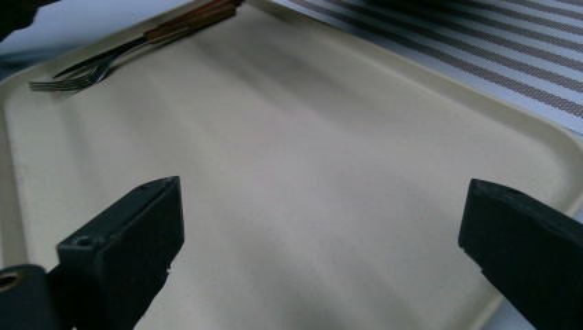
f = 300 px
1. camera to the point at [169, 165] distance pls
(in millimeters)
195
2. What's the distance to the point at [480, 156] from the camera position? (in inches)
6.5
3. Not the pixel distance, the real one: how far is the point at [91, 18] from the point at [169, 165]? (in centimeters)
30.6
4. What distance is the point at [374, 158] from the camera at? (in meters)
0.174
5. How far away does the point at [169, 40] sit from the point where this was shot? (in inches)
11.9
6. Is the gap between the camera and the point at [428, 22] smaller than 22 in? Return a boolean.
true
